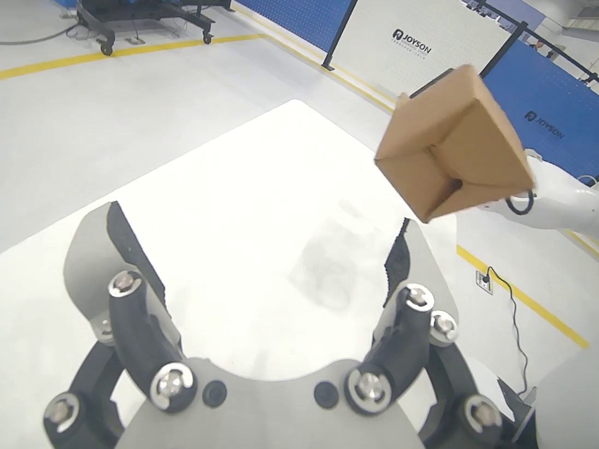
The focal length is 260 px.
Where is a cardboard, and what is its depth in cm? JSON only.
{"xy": [450, 152], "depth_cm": 18.5}
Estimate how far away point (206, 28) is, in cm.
230.6
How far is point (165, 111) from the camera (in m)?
1.557
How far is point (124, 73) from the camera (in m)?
1.653
